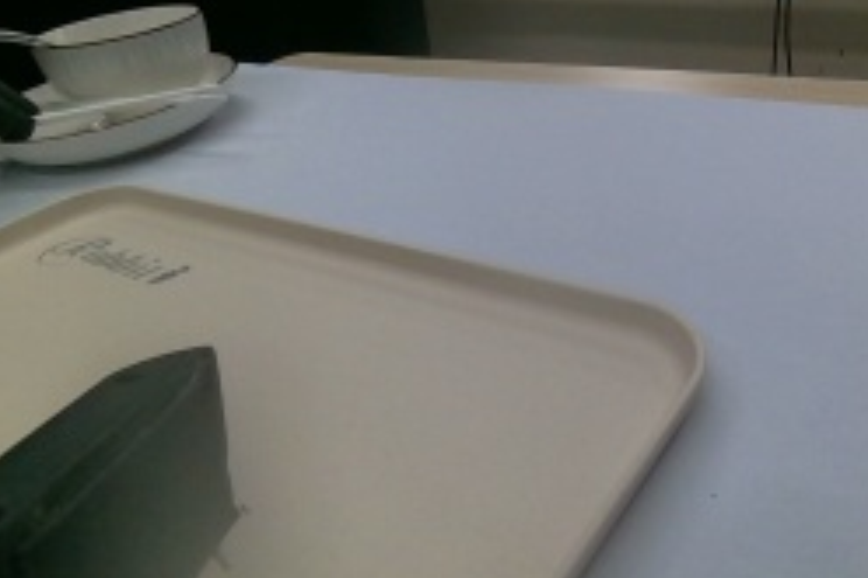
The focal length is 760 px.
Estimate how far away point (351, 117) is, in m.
0.51
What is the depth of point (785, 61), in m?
1.53
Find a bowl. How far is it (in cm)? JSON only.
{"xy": [131, 54], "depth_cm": 48.9}
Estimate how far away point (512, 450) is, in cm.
22.8
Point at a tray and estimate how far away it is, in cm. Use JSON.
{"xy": [456, 390], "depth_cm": 25.4}
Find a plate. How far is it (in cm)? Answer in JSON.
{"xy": [131, 127], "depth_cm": 47.9}
